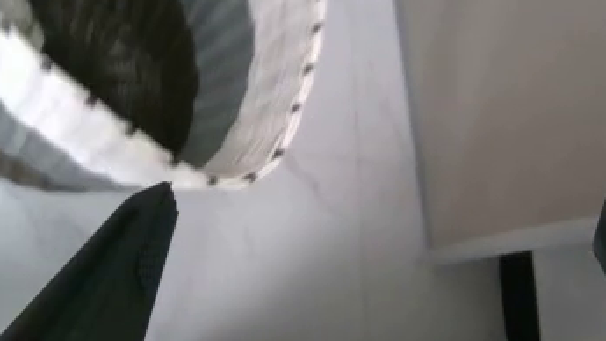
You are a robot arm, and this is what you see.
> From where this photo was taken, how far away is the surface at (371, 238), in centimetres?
106.4 cm
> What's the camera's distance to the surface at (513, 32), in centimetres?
100.9 cm
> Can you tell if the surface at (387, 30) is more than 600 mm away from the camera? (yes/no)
yes
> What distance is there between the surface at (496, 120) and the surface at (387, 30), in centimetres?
33.3 cm
